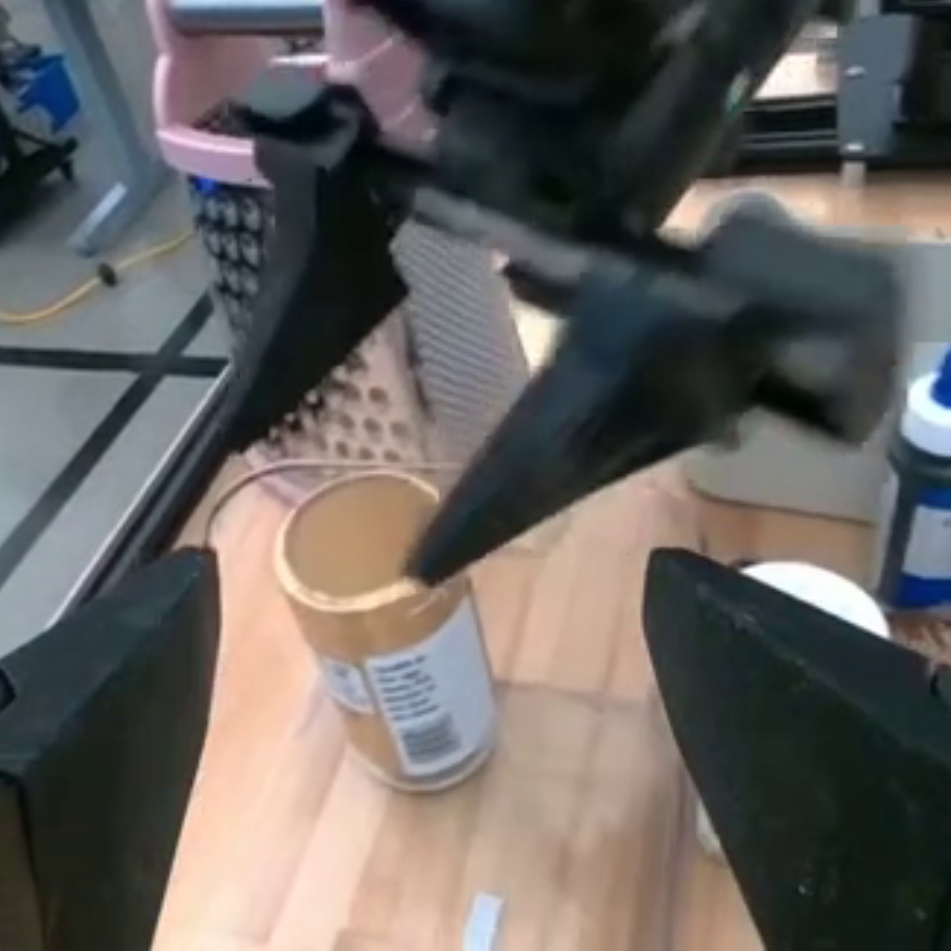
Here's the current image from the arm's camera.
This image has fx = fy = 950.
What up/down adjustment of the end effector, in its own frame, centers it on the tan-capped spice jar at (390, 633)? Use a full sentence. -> The TCP, moving up or down in gripper coordinates to center on the tan-capped spice jar at (390, 633), needs to go 0.097 m down.
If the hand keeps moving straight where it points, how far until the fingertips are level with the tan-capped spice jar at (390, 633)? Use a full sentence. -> The forward distance from the fingertips along the tool axis to the tan-capped spice jar at (390, 633) is 0.149 m.
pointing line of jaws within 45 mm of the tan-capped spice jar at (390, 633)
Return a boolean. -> False
